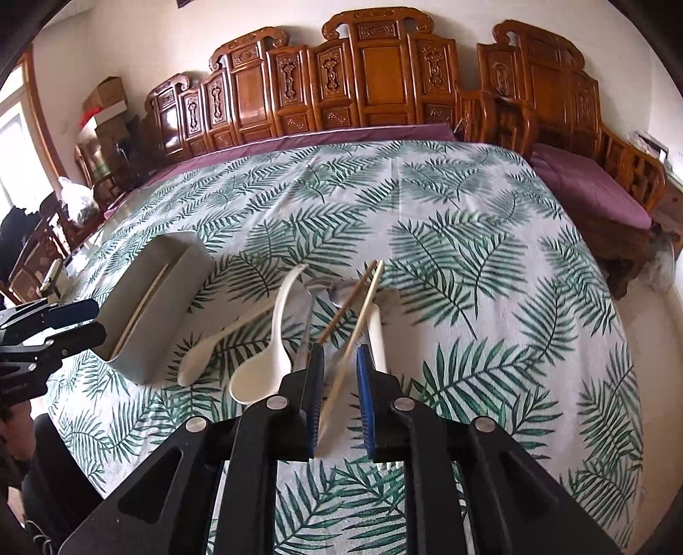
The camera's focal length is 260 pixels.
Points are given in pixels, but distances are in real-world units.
How far do you reckon the spot at (114, 277) is from the spot at (186, 239)?

Close to 255 mm.

How far do you reckon the spot at (302, 164) is from the spot at (539, 429)?

Close to 605 mm.

How far do you reckon the spot at (202, 117) is from the spot at (536, 414)?

Close to 1869 mm.

Could you estimate how much farther the spot at (302, 164) is from the camera than the spot at (539, 429)?

393 mm.

closer one? the spot at (536, 414) / the spot at (202, 117)

The nearer one is the spot at (536, 414).

